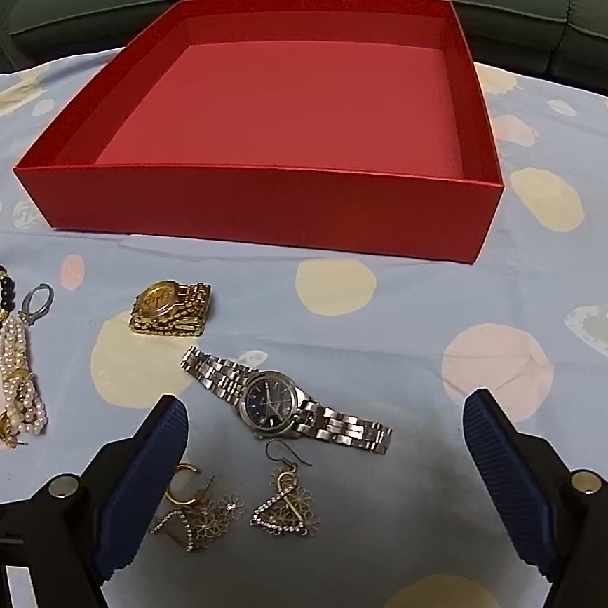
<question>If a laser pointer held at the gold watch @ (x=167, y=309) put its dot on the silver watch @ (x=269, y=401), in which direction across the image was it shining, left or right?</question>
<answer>Right.</answer>
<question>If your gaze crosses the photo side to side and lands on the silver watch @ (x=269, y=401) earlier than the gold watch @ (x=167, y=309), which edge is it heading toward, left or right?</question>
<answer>Left.</answer>
